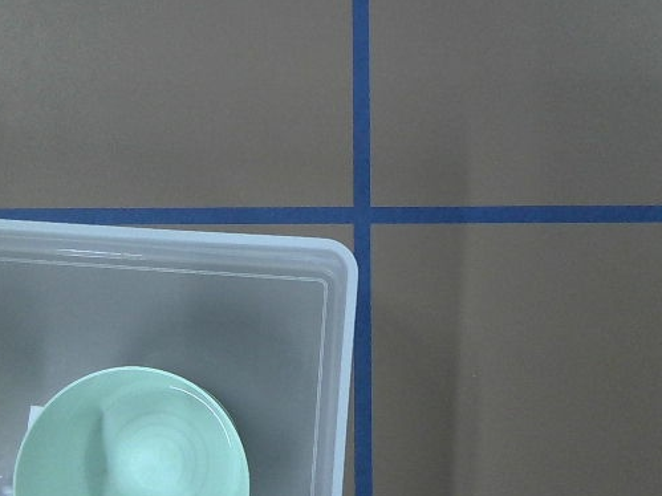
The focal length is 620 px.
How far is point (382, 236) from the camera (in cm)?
36.0
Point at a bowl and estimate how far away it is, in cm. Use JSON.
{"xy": [130, 464], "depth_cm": 35.4}
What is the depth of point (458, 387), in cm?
35.3
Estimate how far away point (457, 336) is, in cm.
35.5
